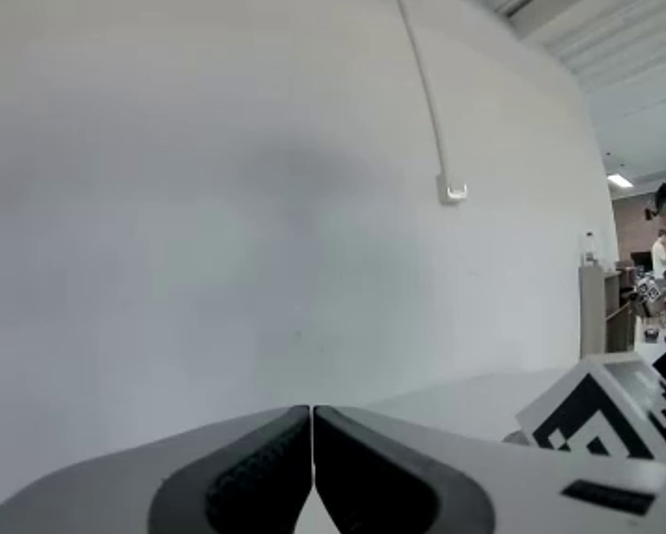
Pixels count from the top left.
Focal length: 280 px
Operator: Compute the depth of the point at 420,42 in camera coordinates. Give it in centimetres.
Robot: The depth is 79.9 centimetres.
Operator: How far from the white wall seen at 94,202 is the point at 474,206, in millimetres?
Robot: It comes to 958 millimetres.
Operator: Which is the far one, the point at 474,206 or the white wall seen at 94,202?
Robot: Farther: the point at 474,206
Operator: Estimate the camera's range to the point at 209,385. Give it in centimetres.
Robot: The point at 209,385 sits about 48.4 centimetres away.
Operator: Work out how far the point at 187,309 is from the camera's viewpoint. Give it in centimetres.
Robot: Roughly 48.0 centimetres from the viewpoint.
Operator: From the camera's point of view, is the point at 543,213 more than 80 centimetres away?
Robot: yes
